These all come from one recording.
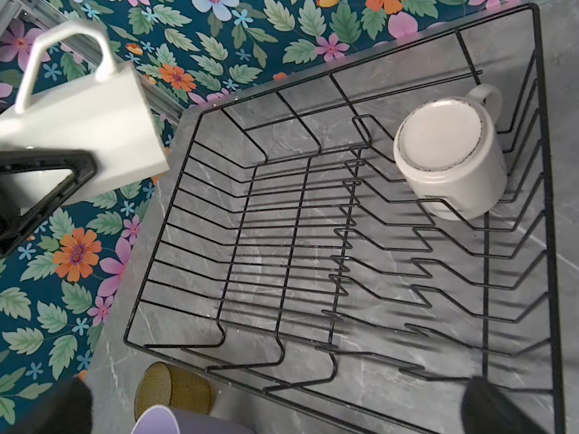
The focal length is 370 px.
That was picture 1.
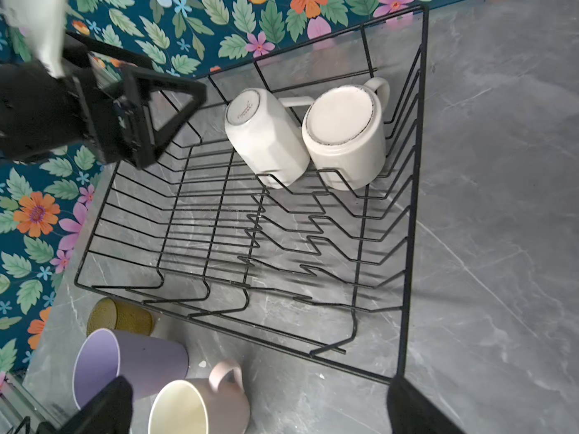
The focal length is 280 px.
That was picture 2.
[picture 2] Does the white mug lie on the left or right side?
left
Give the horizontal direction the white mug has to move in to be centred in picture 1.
left
